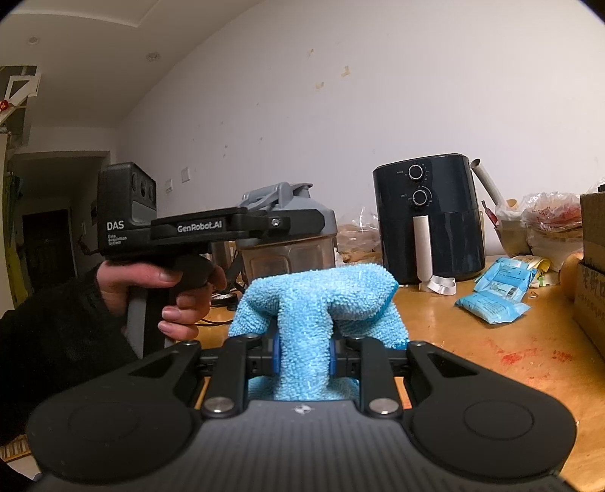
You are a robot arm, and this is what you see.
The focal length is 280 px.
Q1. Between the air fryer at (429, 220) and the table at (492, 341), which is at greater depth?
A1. the air fryer

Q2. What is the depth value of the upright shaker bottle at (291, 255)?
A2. 235 mm

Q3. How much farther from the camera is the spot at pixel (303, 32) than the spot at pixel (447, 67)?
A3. 294 mm

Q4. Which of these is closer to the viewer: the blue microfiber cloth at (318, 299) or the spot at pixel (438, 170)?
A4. the blue microfiber cloth at (318, 299)

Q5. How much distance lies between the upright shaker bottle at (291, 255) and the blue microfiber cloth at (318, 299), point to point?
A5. 135 mm

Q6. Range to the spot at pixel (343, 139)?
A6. 1110 mm

